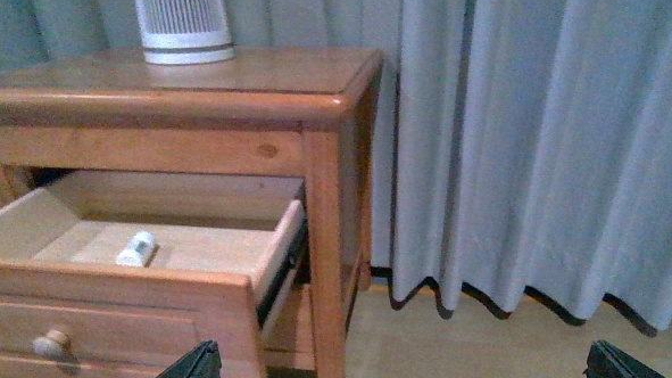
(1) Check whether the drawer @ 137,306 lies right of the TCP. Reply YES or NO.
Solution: NO.
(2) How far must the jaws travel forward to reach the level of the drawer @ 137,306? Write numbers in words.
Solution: Nine inches.
